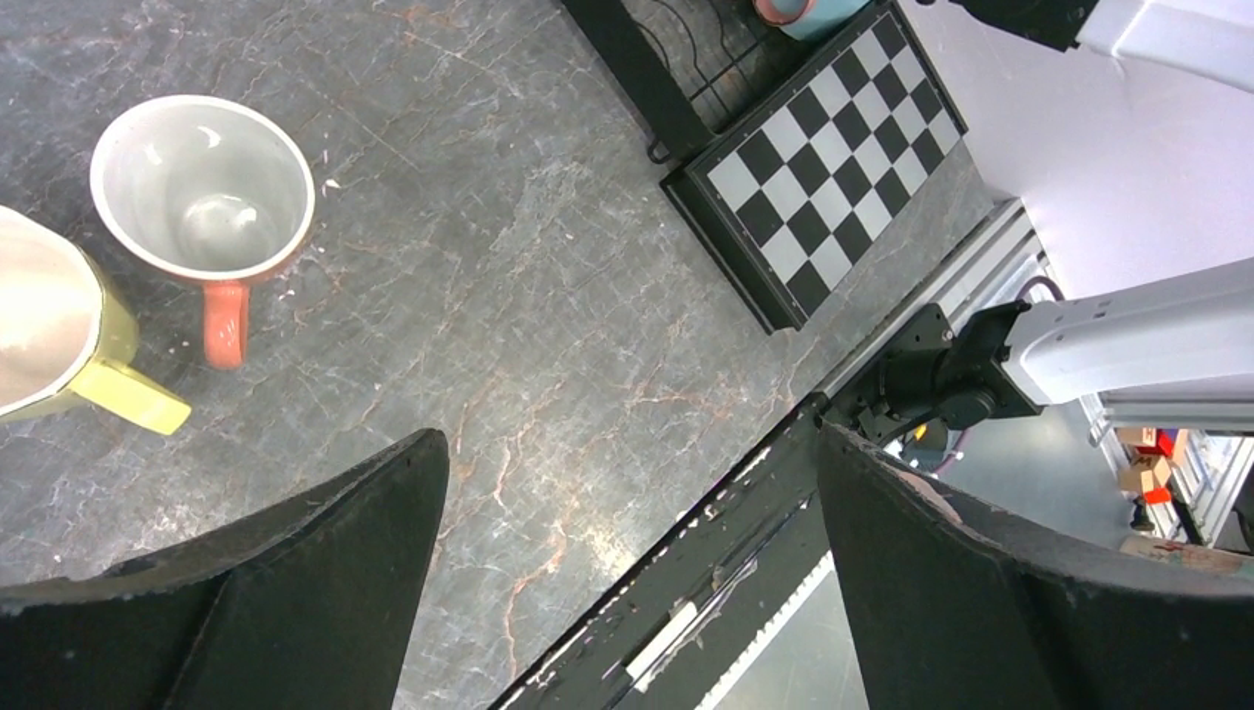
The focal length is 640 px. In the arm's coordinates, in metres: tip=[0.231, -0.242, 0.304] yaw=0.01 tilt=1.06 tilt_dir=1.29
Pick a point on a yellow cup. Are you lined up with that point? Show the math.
Yellow cup: pixel (67, 324)
Spot straight below the gripper: (427, 432)
Offset right in the picture ~ -0.180 m
Offset up in the picture ~ 0.057 m
Picture right, in the arm's axes = (cos(yaw), sin(yaw)) = (cos(0.01), sin(0.01)) = (1.000, 0.010)
Picture up, in the arm's axes = (-sin(yaw), cos(yaw)) = (-0.010, 1.000)
Move = offset right * picture right + offset up * picture up = -0.180 * (1.000, 0.010) + 0.057 * (-0.010, 1.000) = (-0.181, 0.055) m
Goal = tip + move = (0.231, -0.242) + (-0.181, 0.055) = (0.050, -0.187) m
Length of the move = sqrt((-0.181)**2 + 0.055**2) = 0.189 m
Lined up (within 0.02 m)? 0.189 >= 0.02, so no
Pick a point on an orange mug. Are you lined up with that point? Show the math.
Orange mug: pixel (201, 178)
Spot straight below the gripper: (427, 432)
Offset right in the picture ~ -0.125 m
Offset up in the picture ~ 0.135 m
Picture right, in the arm's axes = (cos(yaw), sin(yaw)) = (cos(0.01), sin(0.01)) = (1.000, 0.010)
Picture up, in the arm's axes = (-sin(yaw), cos(yaw)) = (-0.010, 1.000)
Move = offset right * picture right + offset up * picture up = -0.125 * (1.000, 0.010) + 0.135 * (-0.010, 1.000) = (-0.126, 0.134) m
Goal = tip + move = (0.231, -0.242) + (-0.126, 0.134) = (0.105, -0.108) m
Length of the move = sqrt((-0.126)**2 + 0.134**2) = 0.184 m
Lined up (within 0.02 m)? 0.184 >= 0.02, so no
